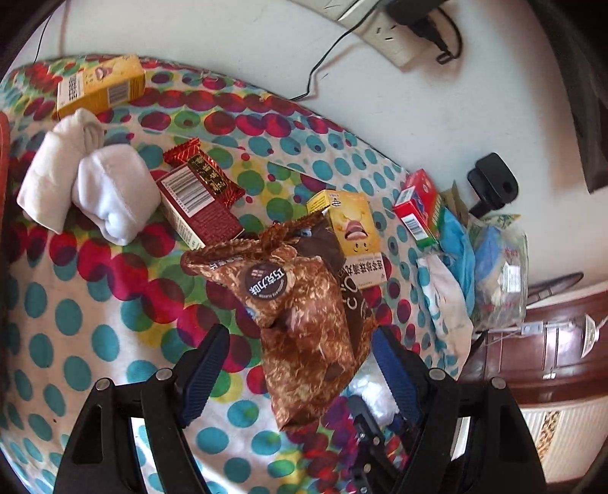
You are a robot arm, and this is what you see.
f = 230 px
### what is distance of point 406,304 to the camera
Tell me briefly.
Somewhere near 25.8 cm.

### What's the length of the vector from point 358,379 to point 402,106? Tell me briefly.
Estimated: 30.7 cm.

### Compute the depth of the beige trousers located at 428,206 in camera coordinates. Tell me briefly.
The camera can't see the beige trousers from here.

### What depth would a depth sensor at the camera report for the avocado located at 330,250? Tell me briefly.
This photo doesn't show any avocado.

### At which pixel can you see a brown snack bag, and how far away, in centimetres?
304,319, 12.3 cm

